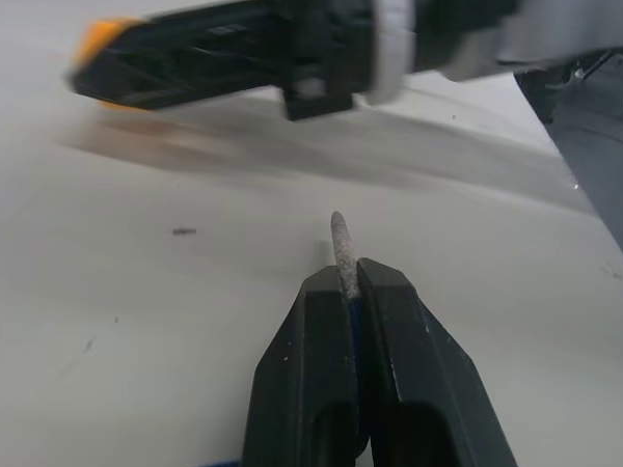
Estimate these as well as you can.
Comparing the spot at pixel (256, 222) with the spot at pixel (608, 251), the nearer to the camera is the spot at pixel (256, 222).
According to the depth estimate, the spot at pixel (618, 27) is 15.5 centimetres from the camera.
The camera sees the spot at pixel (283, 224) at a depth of 14.3 centimetres.
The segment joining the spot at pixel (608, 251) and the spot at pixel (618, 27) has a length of 8.7 centimetres.
